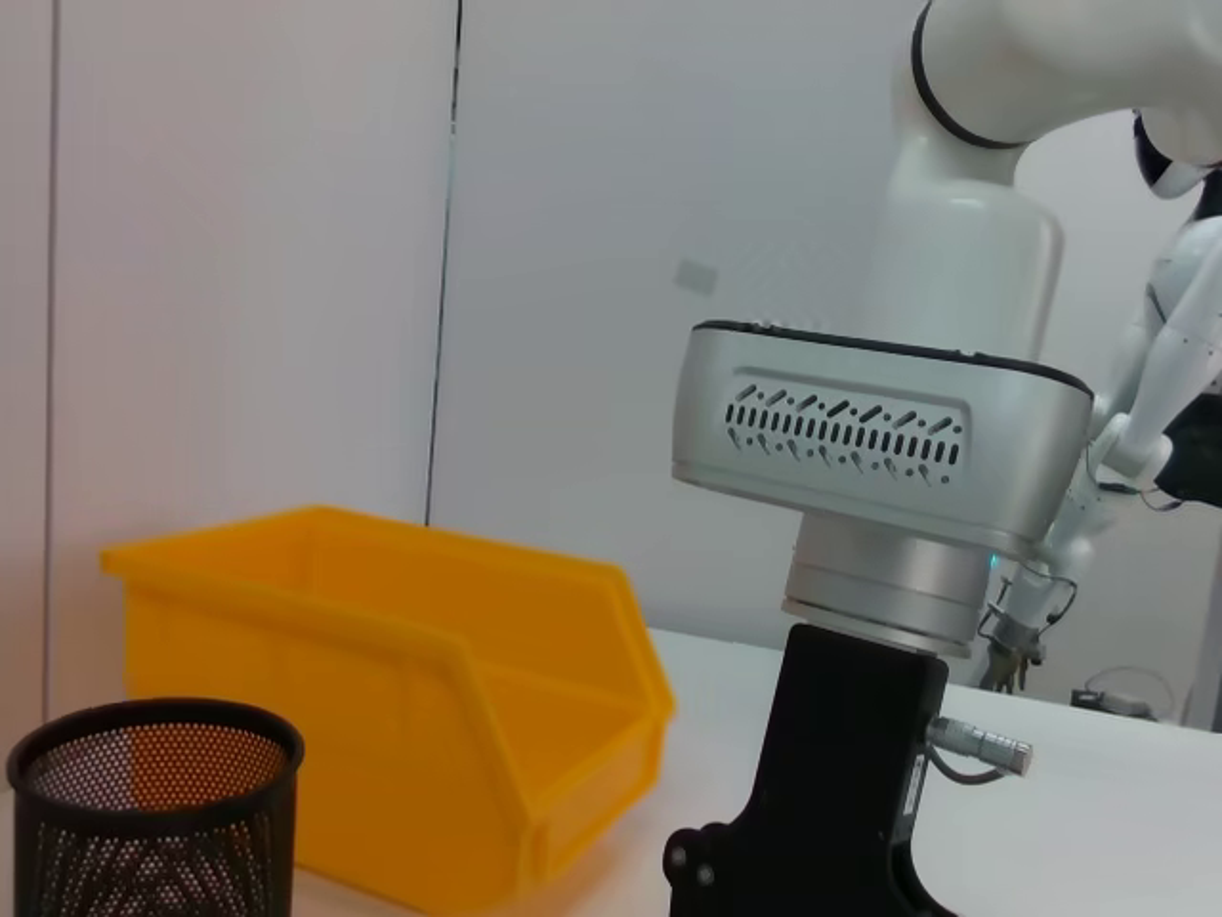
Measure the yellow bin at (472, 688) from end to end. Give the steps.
True span ≈ 23.9 cm
Edge pixels: (127, 658), (658, 767)
Apparent span = √((658 - 127)² + (767 - 658)²) = 542 px
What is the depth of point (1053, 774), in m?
0.666
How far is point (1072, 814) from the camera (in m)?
0.615
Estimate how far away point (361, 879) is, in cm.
47.0
